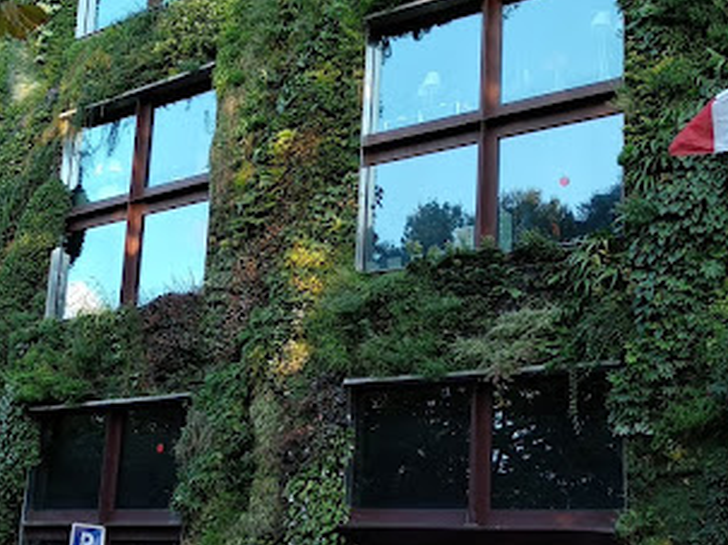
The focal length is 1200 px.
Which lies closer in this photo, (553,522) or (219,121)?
(553,522)

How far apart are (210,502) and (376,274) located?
13.9 feet

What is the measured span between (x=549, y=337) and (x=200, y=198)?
762 cm

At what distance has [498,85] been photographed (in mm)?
17586

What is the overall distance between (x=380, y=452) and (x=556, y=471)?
2.66 meters

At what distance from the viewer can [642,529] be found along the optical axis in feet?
46.2

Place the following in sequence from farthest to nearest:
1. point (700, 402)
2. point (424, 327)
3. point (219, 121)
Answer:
point (219, 121), point (424, 327), point (700, 402)

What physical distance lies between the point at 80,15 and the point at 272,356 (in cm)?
991

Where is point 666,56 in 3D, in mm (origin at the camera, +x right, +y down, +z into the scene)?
(3825, -2738, 15748)

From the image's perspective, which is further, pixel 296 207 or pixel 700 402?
pixel 296 207

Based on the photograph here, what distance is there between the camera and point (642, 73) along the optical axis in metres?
15.9

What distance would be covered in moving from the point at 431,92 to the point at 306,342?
4201 mm

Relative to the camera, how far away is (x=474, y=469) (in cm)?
1582

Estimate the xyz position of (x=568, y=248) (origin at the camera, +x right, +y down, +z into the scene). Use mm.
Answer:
(2635, -303, 15854)

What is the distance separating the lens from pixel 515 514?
15.3 meters

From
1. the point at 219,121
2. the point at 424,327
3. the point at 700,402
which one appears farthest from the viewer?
the point at 219,121

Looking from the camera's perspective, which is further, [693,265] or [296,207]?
[296,207]

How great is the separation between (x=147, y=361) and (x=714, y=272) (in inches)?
371

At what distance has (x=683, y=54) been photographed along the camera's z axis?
617 inches

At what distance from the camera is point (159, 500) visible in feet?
62.8

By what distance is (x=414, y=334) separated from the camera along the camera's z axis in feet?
54.4

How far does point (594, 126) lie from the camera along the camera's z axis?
16.5 meters

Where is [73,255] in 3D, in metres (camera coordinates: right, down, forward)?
(-5.53, -0.33, 22.44)
